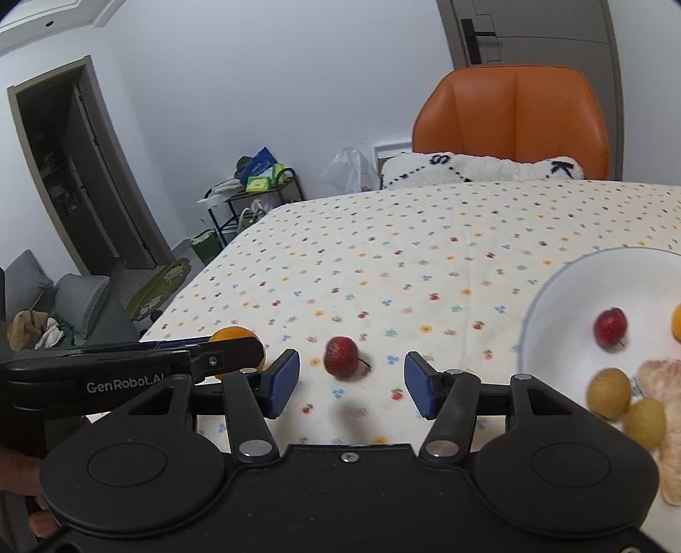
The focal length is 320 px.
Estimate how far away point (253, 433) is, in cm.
6.2
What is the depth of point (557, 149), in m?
0.527
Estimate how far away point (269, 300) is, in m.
0.301
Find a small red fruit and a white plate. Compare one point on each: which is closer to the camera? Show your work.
Small red fruit: at (341, 357), depth: about 19.5 cm
White plate: at (566, 289), depth: about 16.4 cm
Comparison: 16.4 < 19.5
Closer to the camera: white plate
